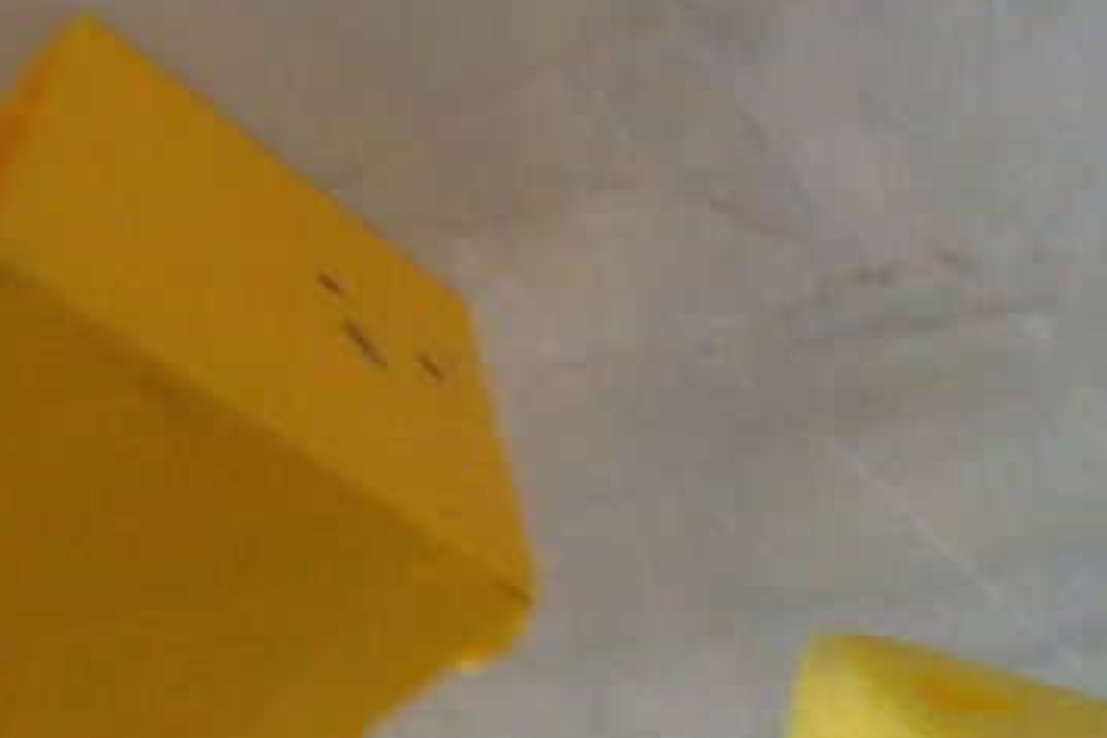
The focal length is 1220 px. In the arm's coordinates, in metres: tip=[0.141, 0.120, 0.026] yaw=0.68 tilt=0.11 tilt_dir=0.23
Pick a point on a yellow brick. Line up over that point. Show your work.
Yellow brick: pixel (137, 488)
Where the gripper would land: (393, 525)
Error right in the image ≈ -0.016 m
Error up in the image ≈ 0.034 m
Image right, in the arm's axes = (cos(yaw), sin(yaw)) = (cos(0.68), sin(0.68)) = (0.778, 0.629)
Image up, in the arm's axes = (-sin(yaw), cos(yaw)) = (-0.629, 0.778)
Move = error right × image right + error up × image up = -0.016 × (0.778, 0.629) + 0.034 × (-0.629, 0.778) = (-0.034, 0.016) m
New position = tip + move = (0.141, 0.120) + (-0.034, 0.016) = (0.107, 0.136) m
Distance to move = √((-0.034)² + 0.016²) = 0.038 m
Lined up to begin with (within 0.02 m)? 0.038 ≥ 0.02, so no
